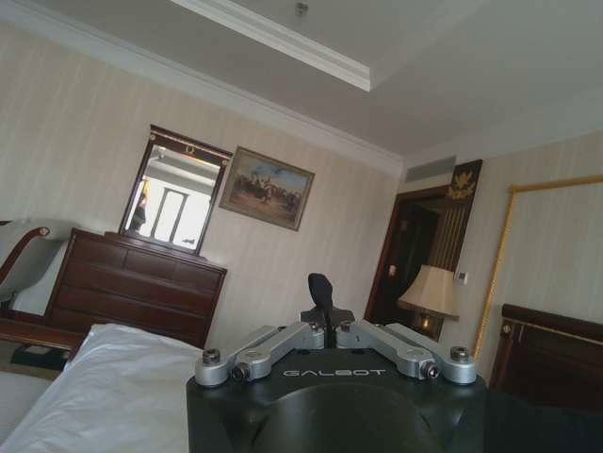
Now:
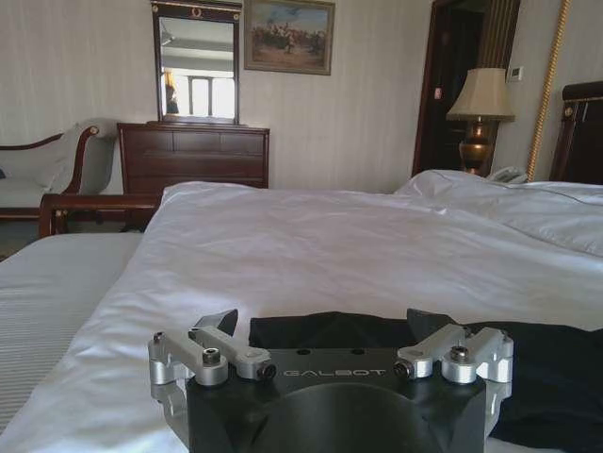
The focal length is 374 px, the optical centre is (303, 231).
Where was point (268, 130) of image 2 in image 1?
[225, 270]
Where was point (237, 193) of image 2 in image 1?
[171, 359]
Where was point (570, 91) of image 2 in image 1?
[508, 310]
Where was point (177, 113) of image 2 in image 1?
[140, 227]
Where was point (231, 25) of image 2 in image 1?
[218, 167]
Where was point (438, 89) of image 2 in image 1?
[393, 266]
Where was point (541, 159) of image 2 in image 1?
[480, 366]
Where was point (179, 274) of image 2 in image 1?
out of view
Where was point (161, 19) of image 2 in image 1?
[155, 146]
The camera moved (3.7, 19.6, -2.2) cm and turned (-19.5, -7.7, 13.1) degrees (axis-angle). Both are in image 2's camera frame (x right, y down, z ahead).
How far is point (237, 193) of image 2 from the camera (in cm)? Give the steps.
Same point in image 1: (171, 359)
Lens distortion: small
With the camera's turn undone = (171, 359) rotated by (19.5, 7.7, -13.1) degrees = (247, 244)
Shift in y = 244 − 193 = 51 px
Pixels from centre = 244 − 231 = 13 px
Depth = (focal length × move down − pixels from centre × move ahead) ÷ shift = (374 × 19.6 − 13 × (-2.2)) ÷ 51 = (7330.4 − (-28.6)) ÷ 51 = 7359 ÷ 51 = 144.3 cm
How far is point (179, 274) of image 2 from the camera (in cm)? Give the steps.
Same point in image 1: out of view, so can't triangulate
Estimated depth ≈ 65.8 cm
